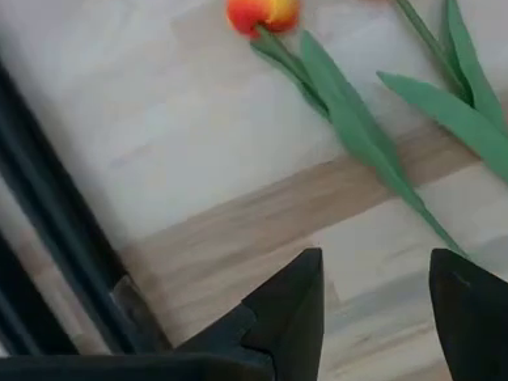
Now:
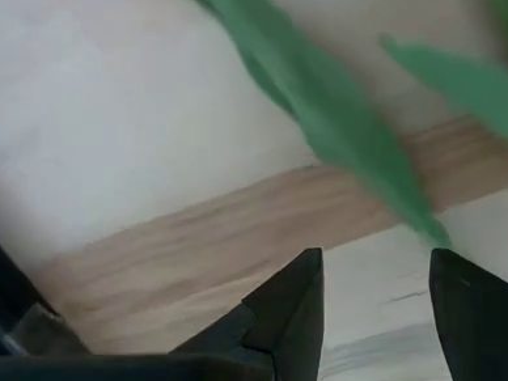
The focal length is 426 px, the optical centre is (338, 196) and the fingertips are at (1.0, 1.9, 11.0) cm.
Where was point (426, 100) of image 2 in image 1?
[402, 116]
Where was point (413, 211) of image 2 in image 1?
[401, 185]
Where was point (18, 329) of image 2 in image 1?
[114, 293]
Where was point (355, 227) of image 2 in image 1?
[361, 203]
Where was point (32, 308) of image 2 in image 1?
[121, 280]
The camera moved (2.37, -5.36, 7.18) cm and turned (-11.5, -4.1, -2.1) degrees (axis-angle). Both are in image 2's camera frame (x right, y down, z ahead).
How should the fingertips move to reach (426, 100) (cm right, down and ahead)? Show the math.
In image 1: (402, 116)
Lens distortion: small
Corrected for the turn = (402, 116) rotated by (11.5, 4.1, 2.1) degrees = (443, 24)
Shift in y = 24 - 100 = -76 px
Pixels from centre = 24 - 196 = -172 px
Depth = (focal length * move down - pixels from centre * move ahead) / shift = (426 * (-5.36) - (-172) * 7.18) / (-76) = (-2283.36 - (-1234.96)) / (-76) = -1048.4 / (-76) = 13.8 cm
Right of the camera = (x - centre x) * depth / focal length = (426 - 338) * 13.8 / 426 = 2.9 cm
Down from the camera = (y - centre y) * depth / focal length = (100 - 196) * 13.8 / 426 = -3.1 cm
Offset = (right, down, depth) - fingertips = (2.9, -3.1, 13.8) - (1.0, 1.9, 11.0) = (1.9, -5.0, 2.8) cm
Between the fingers? no
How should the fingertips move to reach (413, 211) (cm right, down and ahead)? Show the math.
In image 1: (401, 185)
Lens distortion: small
Corrected for the turn = (401, 185) rotated by (11.5, 4.1, 2.1) degrees = (437, 100)
Shift in y = 100 - 211 = -111 px
Pixels from centre = 100 - 196 = -96 px
Depth = (focal length * move down - pixels from centre * move ahead) / shift = (426 * (-5.36) - (-96) * 7.18) / (-111) = (-2283.36 - (-689.28)) / (-111) = -1594.08 / (-111) = 14.4 cm
Right of the camera = (x - centre x) * depth / focal length = (413 - 338) * 14.4 / 426 = 2.5 cm
Down from the camera = (y - centre y) * depth / focal length = (211 - 196) * 14.4 / 426 = 0.5 cm
Offset = (right, down, depth) - fingertips = (2.5, 0.5, 14.4) - (1.0, 1.9, 11.0) = (1.5, -1.4, 3.4) cm
Between the fingers? no
